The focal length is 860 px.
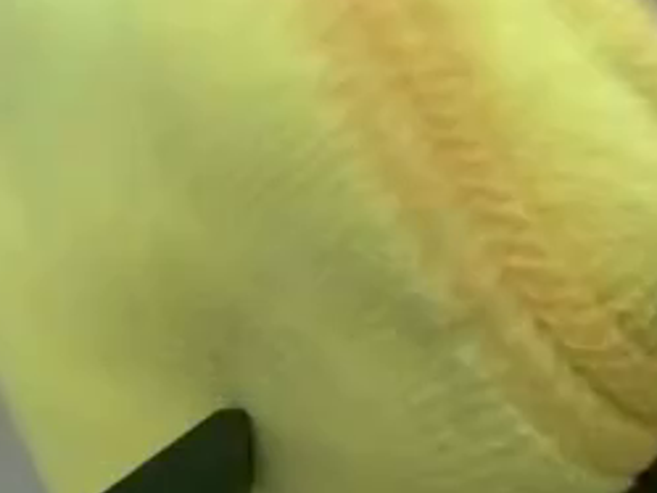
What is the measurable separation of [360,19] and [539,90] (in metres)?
0.021

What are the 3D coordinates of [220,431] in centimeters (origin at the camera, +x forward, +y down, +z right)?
(9.4, 2.0, -1.2)

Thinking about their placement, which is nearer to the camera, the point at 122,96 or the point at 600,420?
the point at 600,420

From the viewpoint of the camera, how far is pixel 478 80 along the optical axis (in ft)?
0.311

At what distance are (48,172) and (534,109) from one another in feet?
0.242

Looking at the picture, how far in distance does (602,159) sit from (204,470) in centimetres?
5.1

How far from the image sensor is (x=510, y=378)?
0.087m

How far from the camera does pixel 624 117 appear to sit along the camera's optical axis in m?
0.090

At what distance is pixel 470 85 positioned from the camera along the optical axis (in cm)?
9.5

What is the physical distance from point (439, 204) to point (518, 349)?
0.68 inches

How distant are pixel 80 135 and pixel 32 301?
0.029 metres

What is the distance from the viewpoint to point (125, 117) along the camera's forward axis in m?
0.117

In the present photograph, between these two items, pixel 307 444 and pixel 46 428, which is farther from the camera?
pixel 46 428

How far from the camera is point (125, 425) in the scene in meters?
0.126

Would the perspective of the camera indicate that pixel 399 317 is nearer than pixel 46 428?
Yes

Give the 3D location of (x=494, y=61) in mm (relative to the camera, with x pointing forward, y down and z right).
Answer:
(95, -20, 18)

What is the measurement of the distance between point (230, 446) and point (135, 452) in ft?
0.130

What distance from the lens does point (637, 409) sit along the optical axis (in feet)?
0.288

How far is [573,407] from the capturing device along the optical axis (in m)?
0.086

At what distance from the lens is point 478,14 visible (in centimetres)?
9.7

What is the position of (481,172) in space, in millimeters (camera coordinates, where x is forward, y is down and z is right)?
(92, -8, 16)
